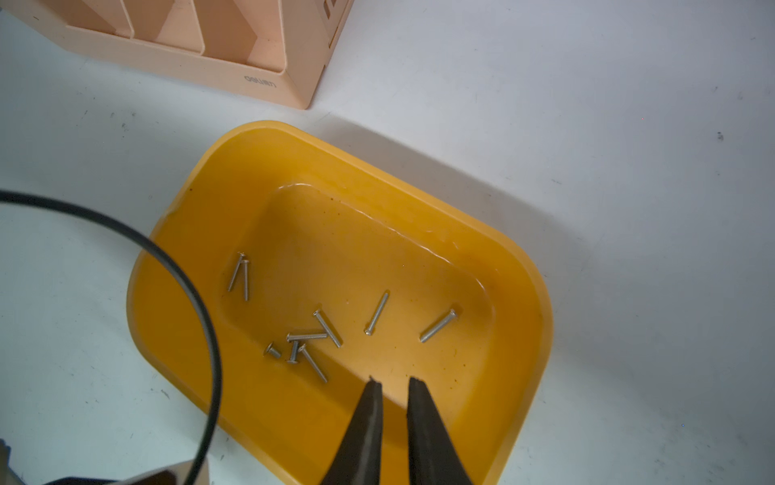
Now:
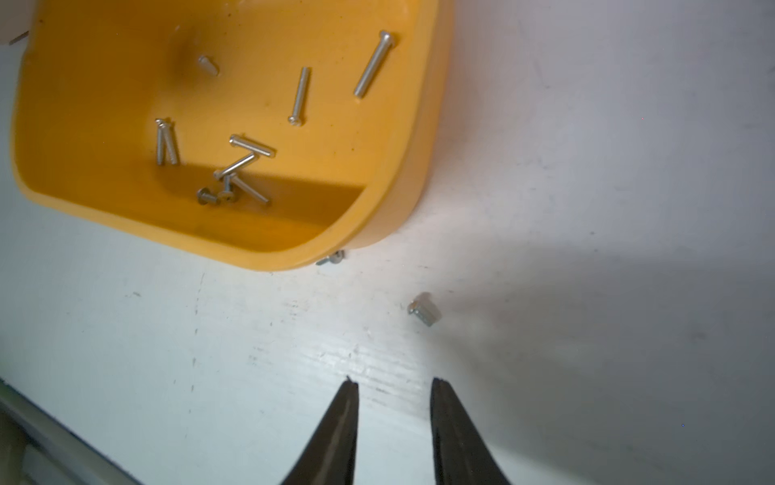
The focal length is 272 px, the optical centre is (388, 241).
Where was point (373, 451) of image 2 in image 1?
out of view
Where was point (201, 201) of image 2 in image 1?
[266, 352]
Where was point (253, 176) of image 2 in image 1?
[318, 352]
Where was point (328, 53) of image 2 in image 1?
[406, 289]
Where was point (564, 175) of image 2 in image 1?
[539, 468]
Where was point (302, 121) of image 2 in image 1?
[372, 332]
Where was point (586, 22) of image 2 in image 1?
[576, 373]
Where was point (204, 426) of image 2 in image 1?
out of view
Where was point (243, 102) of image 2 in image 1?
[325, 284]
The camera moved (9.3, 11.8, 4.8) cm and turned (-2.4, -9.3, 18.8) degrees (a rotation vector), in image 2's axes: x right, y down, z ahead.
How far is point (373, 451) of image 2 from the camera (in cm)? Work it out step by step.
In image 1: out of view, so can't triangulate
Depth by eye ≈ 13.8 cm
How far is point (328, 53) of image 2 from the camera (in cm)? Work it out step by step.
In image 1: (406, 289)
Lens distortion: small, but non-square pixels can throw off triangulation
Depth by eye ≈ 16.1 cm
